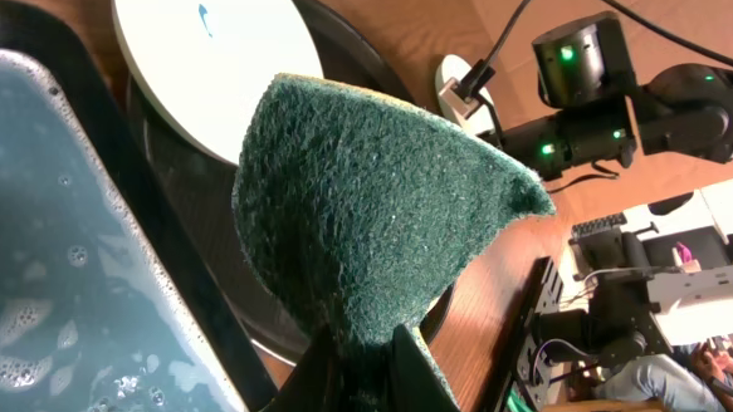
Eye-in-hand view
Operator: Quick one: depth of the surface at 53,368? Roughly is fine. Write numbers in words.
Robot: eighteen centimetres
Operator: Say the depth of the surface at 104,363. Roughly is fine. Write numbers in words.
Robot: twenty centimetres
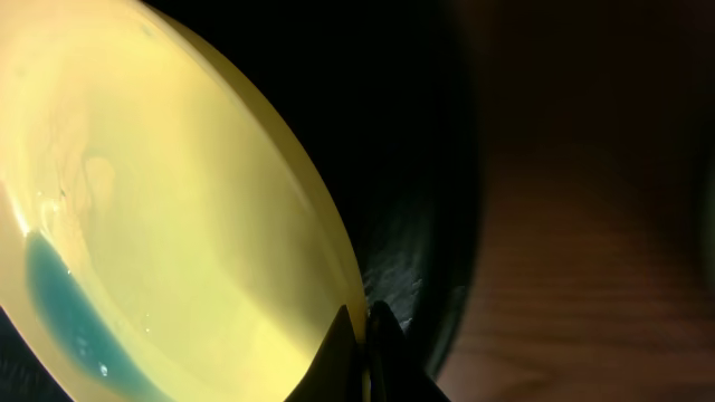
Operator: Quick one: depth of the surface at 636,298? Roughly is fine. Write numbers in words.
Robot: sixteen centimetres
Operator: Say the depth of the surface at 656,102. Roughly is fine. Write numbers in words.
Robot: fifteen centimetres
